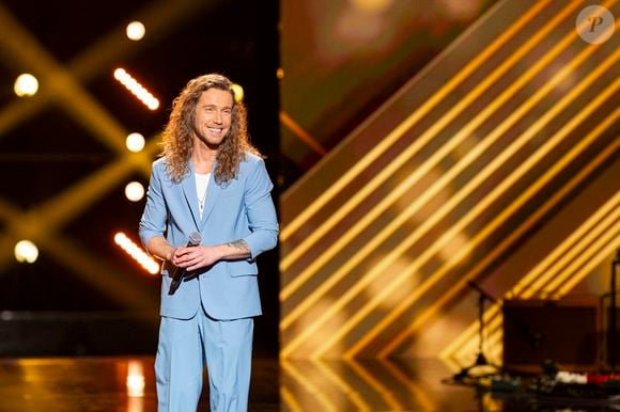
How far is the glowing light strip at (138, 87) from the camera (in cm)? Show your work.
Endpoints: (114, 70), (158, 108)
Physical size ≈ 36.2 cm
Size in the image = √((158 - 114)² + (108 - 70)²) = 58 px
Focal length ≈ 2670 px
Distance = focal length · physical size / size in the image = 2670 · 36.2 / 58 = 1666.4 cm
